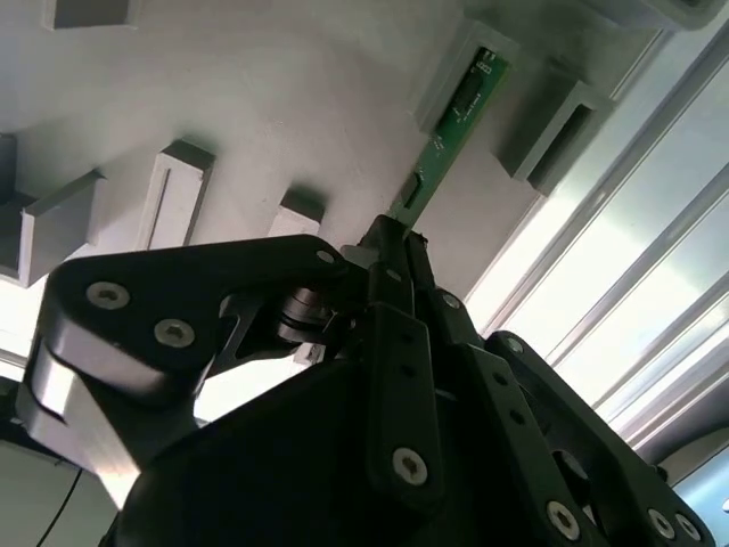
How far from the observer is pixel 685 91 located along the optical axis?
0.16 m

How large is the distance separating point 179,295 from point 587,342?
20.6cm

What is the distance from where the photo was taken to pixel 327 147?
0.563ft

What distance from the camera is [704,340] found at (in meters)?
0.22

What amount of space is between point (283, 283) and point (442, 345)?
0.04 m

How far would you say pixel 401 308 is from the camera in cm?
11.2

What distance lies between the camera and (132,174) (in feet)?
0.59

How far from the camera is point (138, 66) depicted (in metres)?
0.16

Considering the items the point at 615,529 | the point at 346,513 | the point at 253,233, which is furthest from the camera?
the point at 253,233

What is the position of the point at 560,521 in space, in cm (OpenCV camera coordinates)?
(2.9, 3.6, 6.5)

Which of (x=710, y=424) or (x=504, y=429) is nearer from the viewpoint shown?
(x=504, y=429)

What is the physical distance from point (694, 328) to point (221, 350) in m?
0.23

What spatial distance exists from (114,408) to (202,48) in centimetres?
13.2

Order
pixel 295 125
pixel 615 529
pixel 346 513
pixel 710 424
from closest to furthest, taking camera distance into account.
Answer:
pixel 346 513
pixel 615 529
pixel 295 125
pixel 710 424

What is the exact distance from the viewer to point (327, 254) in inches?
4.71

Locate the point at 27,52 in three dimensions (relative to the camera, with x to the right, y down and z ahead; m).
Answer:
(-0.119, -0.077, 0.159)

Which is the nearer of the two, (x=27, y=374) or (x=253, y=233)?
(x=27, y=374)

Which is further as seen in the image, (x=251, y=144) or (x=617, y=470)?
(x=251, y=144)

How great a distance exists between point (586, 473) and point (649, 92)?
0.14 metres

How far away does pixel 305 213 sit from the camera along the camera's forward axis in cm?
17.6

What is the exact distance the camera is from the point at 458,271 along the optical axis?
198 millimetres

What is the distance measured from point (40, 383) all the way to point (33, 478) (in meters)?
1.79

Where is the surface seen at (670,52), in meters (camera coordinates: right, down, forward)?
(0.107, -0.076, 0.156)
